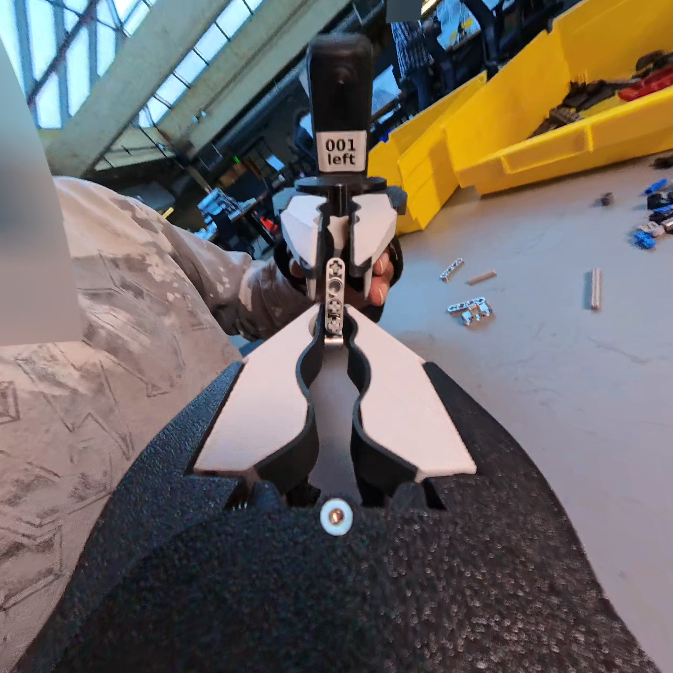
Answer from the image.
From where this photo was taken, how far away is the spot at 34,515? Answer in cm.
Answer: ~17.2 cm.
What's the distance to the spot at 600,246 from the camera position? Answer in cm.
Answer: ~21.3 cm.
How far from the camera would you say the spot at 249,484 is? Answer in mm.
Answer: ~62 mm.
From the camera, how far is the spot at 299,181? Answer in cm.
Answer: ~22.9 cm.
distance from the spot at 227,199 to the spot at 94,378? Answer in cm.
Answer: ~458.9 cm.
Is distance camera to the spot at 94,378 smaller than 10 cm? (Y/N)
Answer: N.
